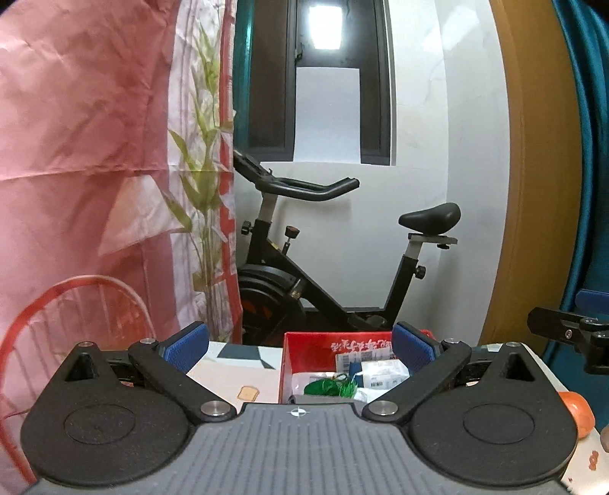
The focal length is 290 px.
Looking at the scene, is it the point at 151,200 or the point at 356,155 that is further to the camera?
the point at 356,155

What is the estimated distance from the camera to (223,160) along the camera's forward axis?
2.652ft

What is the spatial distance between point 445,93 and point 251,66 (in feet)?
3.404

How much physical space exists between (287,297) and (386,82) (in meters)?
1.144

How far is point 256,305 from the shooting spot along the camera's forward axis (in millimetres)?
1123

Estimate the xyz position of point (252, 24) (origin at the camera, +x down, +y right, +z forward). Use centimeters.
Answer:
(-134.1, -27.1, 123.8)

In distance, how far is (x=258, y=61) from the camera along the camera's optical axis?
1302mm

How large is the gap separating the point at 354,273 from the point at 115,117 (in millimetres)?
1185

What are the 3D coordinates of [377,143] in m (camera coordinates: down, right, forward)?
(-0.557, 0.391, 1.312)

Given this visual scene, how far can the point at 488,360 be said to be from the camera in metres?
0.077

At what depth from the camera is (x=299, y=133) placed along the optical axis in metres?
1.346

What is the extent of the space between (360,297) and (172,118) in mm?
1140

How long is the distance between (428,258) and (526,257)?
653 mm

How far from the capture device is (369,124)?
1290 mm

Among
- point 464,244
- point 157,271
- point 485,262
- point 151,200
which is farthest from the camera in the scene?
point 464,244

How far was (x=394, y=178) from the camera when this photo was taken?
1.219 meters

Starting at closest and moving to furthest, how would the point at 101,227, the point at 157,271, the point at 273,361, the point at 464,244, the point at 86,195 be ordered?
the point at 86,195, the point at 101,227, the point at 157,271, the point at 273,361, the point at 464,244

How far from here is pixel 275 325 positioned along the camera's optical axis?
1.117 metres

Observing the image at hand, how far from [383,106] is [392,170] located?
0.354 meters

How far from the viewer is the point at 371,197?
4.114ft

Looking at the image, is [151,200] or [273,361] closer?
[151,200]

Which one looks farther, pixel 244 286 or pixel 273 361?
pixel 244 286

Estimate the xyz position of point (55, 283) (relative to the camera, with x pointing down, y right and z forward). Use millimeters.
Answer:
(36, -310, 261)
